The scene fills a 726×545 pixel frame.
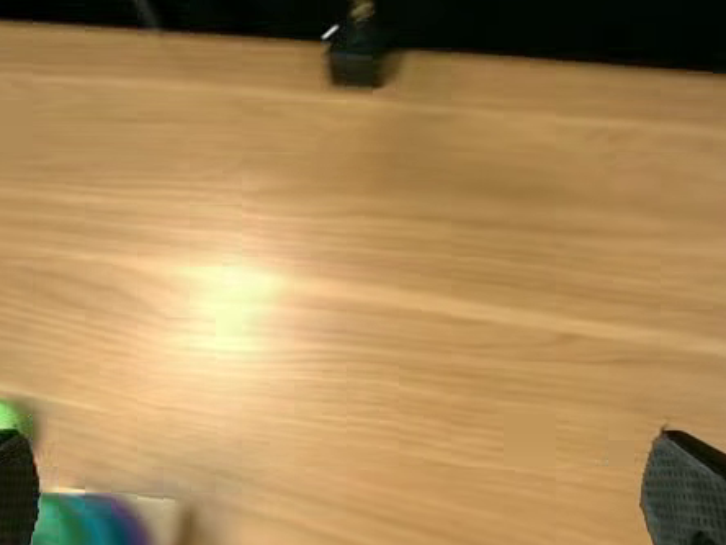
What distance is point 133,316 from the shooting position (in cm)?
45.4

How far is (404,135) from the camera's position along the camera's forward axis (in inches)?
19.98

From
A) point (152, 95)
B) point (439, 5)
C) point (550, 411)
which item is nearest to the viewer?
point (550, 411)

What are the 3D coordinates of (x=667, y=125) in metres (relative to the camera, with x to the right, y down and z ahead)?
(0.234, -0.113, 0.488)

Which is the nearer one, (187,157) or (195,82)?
(187,157)

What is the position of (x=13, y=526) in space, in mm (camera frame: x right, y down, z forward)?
(-50, 36, 90)

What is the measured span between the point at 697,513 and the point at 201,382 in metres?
0.377

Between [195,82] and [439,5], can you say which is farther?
[439,5]

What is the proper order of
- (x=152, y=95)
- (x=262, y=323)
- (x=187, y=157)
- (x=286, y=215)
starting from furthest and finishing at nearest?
(x=152, y=95), (x=187, y=157), (x=286, y=215), (x=262, y=323)

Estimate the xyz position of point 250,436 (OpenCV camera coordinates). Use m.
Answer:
(-0.071, 0.104, 0.407)

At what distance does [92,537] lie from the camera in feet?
1.030

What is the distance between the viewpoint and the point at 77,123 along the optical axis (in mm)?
548

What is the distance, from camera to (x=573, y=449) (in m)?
0.387

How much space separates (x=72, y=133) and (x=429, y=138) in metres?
0.312

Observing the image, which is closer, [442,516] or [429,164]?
[442,516]

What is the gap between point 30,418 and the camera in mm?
426

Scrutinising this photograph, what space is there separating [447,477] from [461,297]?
0.118 metres

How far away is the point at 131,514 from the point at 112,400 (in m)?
0.091

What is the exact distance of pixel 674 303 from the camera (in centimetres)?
42.3

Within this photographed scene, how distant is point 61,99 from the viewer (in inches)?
22.22

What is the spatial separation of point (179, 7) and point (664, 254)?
655mm

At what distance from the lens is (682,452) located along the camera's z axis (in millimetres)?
87

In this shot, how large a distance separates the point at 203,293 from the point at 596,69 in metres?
0.363
